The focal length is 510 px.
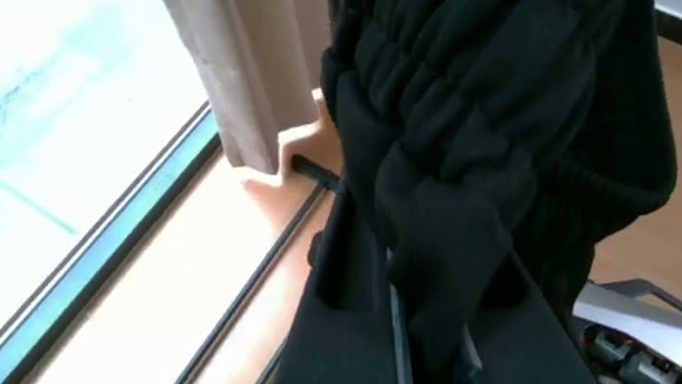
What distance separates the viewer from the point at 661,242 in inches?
54.57

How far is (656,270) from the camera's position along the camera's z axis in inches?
53.04

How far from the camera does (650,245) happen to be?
138.3 cm

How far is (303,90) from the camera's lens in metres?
1.442

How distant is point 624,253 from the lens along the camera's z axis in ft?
4.518

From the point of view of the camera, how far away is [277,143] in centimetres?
153.7
